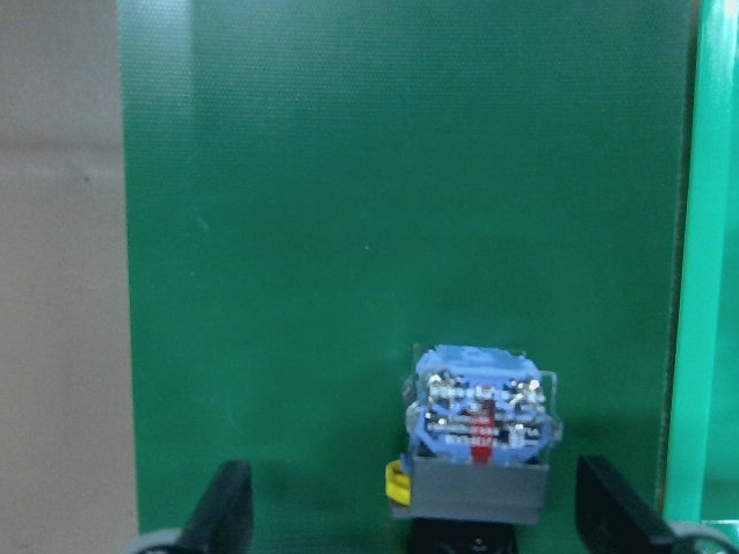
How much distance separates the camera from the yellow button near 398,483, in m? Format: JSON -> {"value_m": 0.146}
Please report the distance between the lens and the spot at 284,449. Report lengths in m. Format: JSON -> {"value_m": 0.151}
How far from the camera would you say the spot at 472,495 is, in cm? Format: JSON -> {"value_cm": 13.9}
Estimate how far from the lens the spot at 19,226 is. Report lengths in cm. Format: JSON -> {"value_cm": 21.4}
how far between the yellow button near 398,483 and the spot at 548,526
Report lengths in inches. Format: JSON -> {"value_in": 1.9}
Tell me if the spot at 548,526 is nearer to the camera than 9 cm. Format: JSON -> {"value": false}
